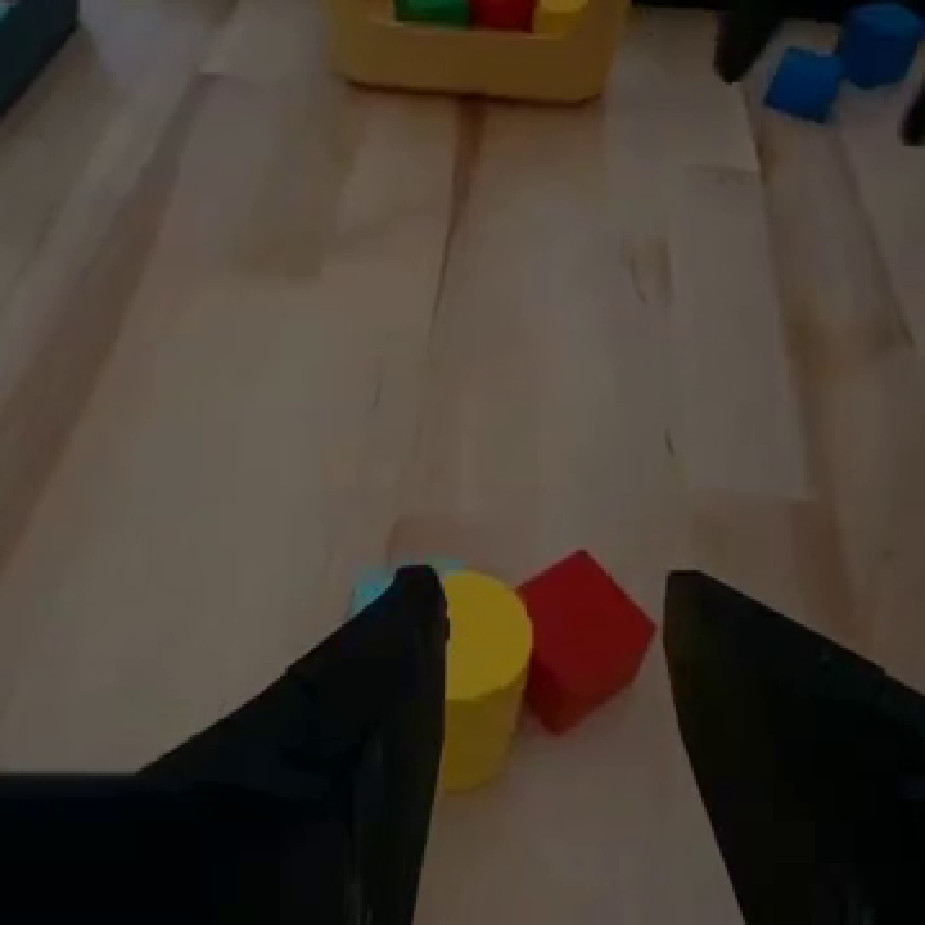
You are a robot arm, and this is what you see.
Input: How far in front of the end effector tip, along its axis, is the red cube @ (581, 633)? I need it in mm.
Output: 79 mm
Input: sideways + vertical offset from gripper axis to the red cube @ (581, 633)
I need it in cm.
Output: right by 1.1 cm and down by 5.0 cm
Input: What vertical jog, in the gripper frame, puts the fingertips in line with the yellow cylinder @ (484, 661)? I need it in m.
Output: down by 0.036 m
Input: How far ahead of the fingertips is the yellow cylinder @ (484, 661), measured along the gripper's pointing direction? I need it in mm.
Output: 45 mm
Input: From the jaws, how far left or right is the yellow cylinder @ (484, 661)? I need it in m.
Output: left by 0.012 m
